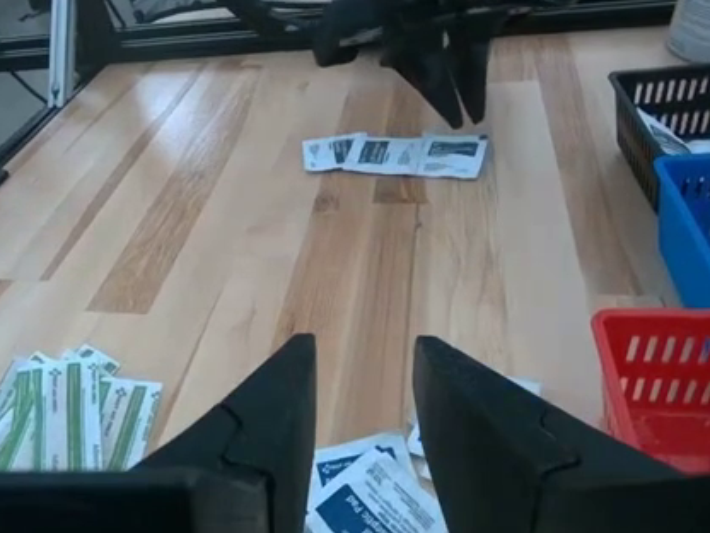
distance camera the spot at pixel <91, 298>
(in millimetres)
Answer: 359 mm
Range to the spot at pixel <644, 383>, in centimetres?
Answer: 25.2 cm
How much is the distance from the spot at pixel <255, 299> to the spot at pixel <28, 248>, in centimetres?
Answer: 20.2 cm
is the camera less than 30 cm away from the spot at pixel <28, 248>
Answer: No
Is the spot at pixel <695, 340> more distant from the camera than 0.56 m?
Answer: No
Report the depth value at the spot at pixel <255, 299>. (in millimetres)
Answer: 343 mm
